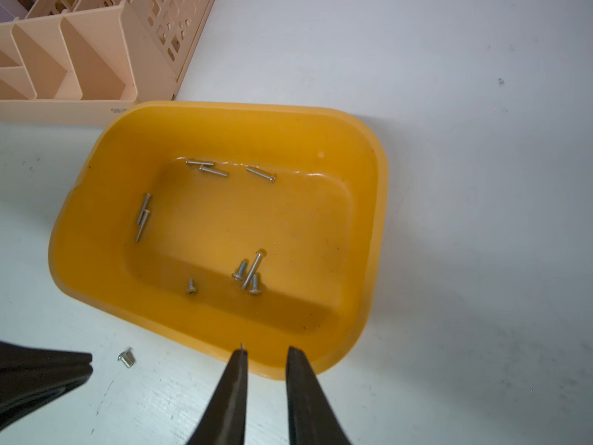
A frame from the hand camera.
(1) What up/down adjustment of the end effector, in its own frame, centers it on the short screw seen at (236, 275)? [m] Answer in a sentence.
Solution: The up/down offset of the short screw seen at (236, 275) from the tool axis, in the gripper's frame, is 0.045 m down.
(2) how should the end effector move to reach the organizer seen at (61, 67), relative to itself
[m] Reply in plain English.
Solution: 0.266 m left, 0.111 m up and 0.314 m forward in the gripper frame.
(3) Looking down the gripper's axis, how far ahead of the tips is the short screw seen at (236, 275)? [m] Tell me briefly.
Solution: 0.107 m or so.
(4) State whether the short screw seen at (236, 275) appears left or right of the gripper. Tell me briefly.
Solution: Left.
